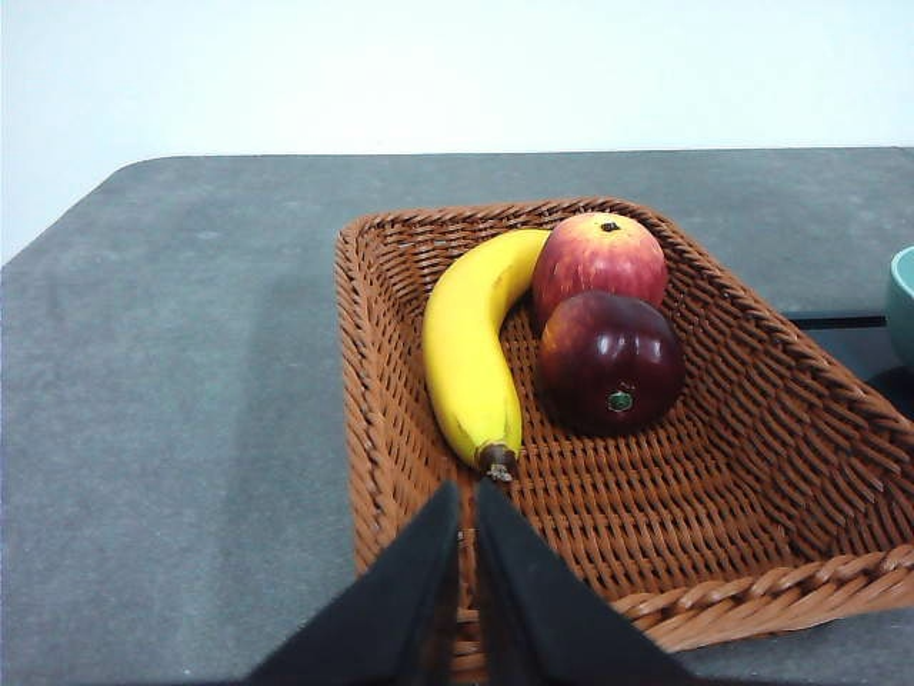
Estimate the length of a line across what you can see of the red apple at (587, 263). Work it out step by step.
True size: about 6.5 cm
Edges: (535, 271), (662, 254)
Apparent size = sqrt((662 - 535)^2 + (271 - 254)^2) = 128 px
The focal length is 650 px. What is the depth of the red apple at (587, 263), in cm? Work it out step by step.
Distance = focal length * true size / apparent size = 650 * 6.5 / 128 = 33.0 cm
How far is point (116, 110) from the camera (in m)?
0.628
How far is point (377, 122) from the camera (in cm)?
66.0
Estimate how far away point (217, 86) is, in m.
0.626
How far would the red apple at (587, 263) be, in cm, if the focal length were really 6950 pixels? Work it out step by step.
Distance = focal length * true size / apparent size = 6950 * 6.5 / 128 = 352.9 cm
